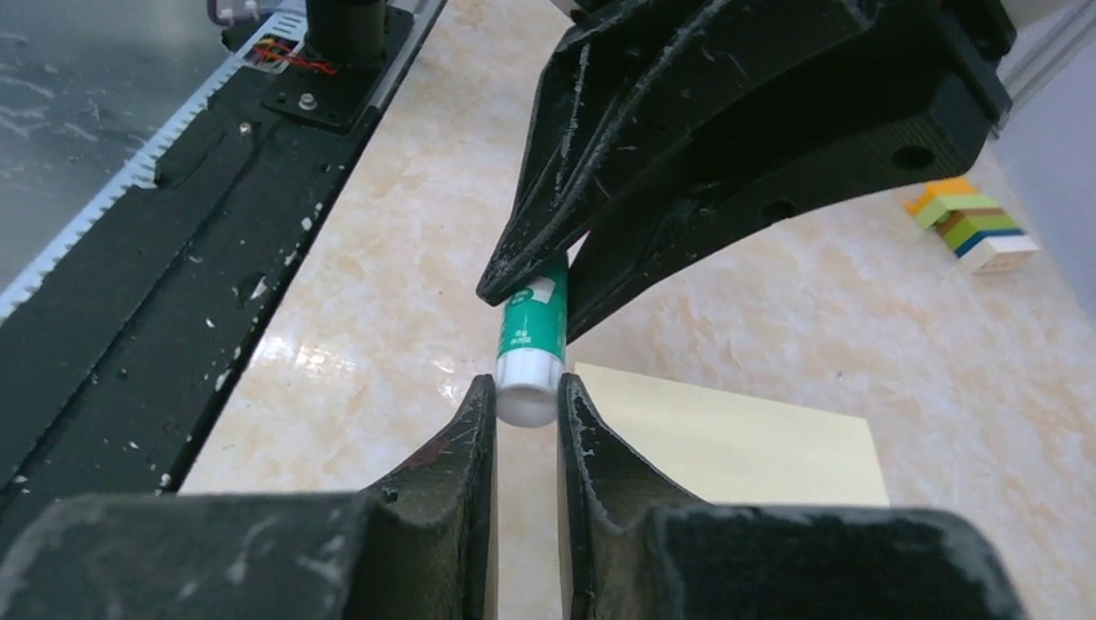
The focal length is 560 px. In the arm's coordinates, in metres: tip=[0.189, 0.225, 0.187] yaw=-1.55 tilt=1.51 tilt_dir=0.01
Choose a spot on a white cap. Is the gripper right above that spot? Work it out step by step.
White cap: at (530, 368)
Spot straight below the gripper: (533, 390)
Offset right in the image: about -0.003 m
Offset up in the image: about 0.001 m
Image right, in the arm's axes = (cos(yaw), sin(yaw)) = (cos(-1.55), sin(-1.55)) = (0.021, -1.000)
Image up, in the arm's axes = (-sin(yaw), cos(yaw)) = (1.000, 0.021)
Move = offset right * image right + offset up * image up = -0.003 * (0.021, -1.000) + 0.001 * (1.000, 0.021) = (0.001, 0.003) m
Goal = tip + move = (0.189, 0.225) + (0.001, 0.003) = (0.190, 0.228) m
Length of the move = sqrt(0.001^2 + 0.003^2) = 0.003 m
Lined up (within 0.02 m)? 0.003 < 0.02, so yes
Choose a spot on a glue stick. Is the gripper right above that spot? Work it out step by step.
Glue stick: at (534, 310)
Spot straight below the gripper: (533, 390)
Offset right in the image: about -0.002 m
Offset up in the image: about 0.021 m
Image right, in the arm's axes = (cos(yaw), sin(yaw)) = (cos(-1.55), sin(-1.55)) = (0.021, -1.000)
Image up, in the arm's axes = (-sin(yaw), cos(yaw)) = (1.000, 0.021)
Move = offset right * image right + offset up * image up = -0.002 * (0.021, -1.000) + 0.021 * (1.000, 0.021) = (0.021, 0.002) m
Goal = tip + move = (0.189, 0.225) + (0.021, 0.002) = (0.210, 0.227) m
Length of the move = sqrt(0.021^2 + 0.002^2) = 0.021 m
Lined up (within 0.02 m)? 0.021 >= 0.02, so no
